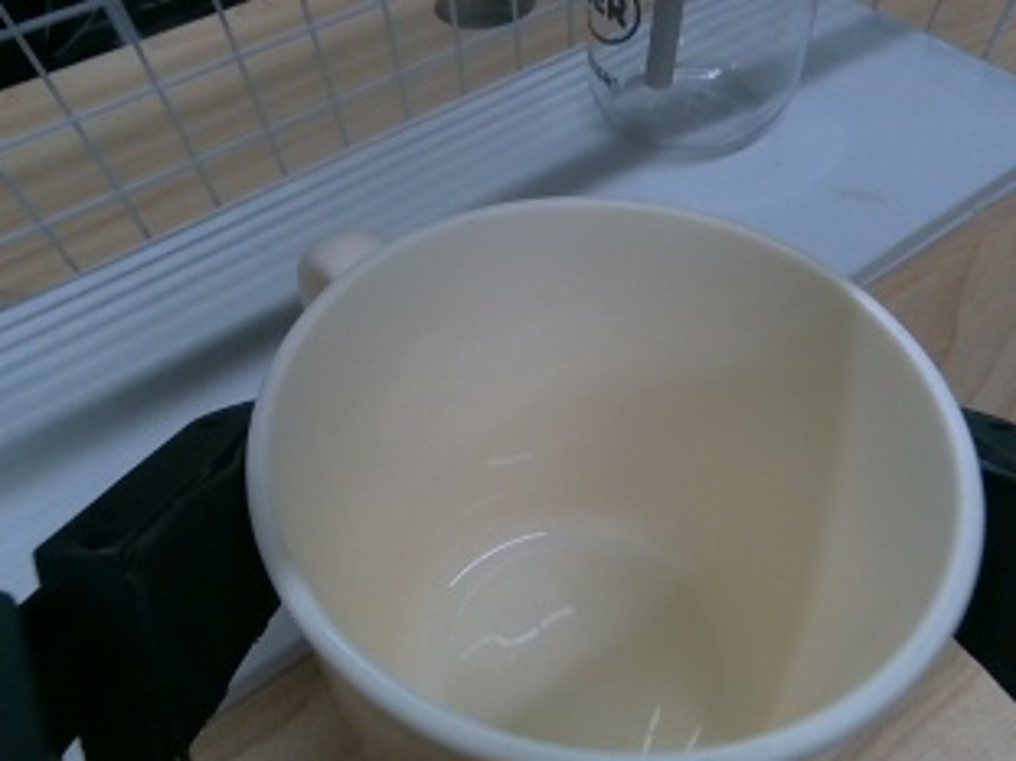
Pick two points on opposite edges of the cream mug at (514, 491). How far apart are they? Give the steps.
Real size ~ 7.5 cm
Opposite edges: (249, 491), (981, 491)
Size in pixels = 981 - 249 = 732 px
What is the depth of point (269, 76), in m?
0.313
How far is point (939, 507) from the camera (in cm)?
7.5
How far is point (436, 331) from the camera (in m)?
0.103
